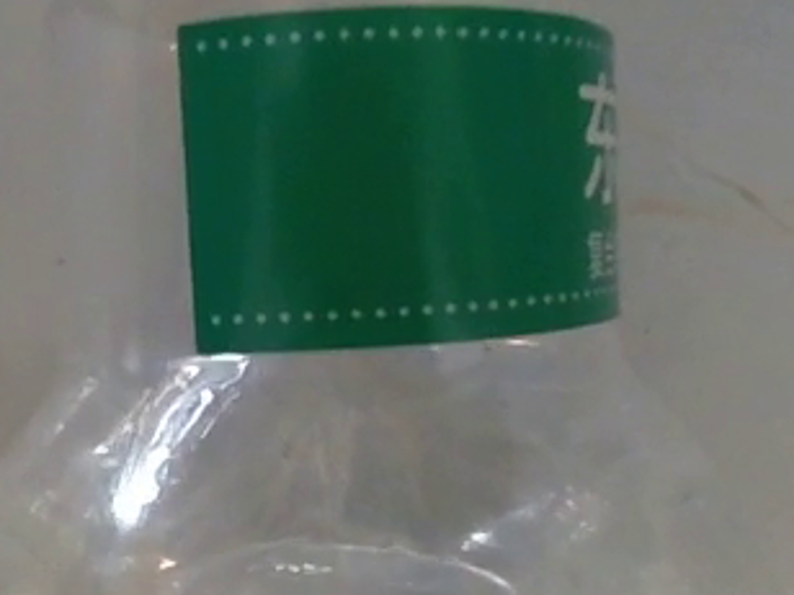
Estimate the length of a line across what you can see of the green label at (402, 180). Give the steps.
True span: about 2.5 cm
Edges: (393, 9), (411, 343)
Span in the image = sqrt((411 - 393)^2 + (343 - 9)^2) = 334 px
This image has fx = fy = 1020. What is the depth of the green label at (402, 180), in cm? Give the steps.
Distance from the camera = focal length * true span / span in the image = 1020 * 2.5 / 334 = 7.6 cm
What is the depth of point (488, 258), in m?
0.08
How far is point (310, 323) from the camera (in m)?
0.08
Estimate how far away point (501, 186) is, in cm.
7.9
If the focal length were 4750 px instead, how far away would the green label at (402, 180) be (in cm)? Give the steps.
Distance from the camera = focal length * true span / span in the image = 4750 * 2.5 / 334 = 35.6 cm
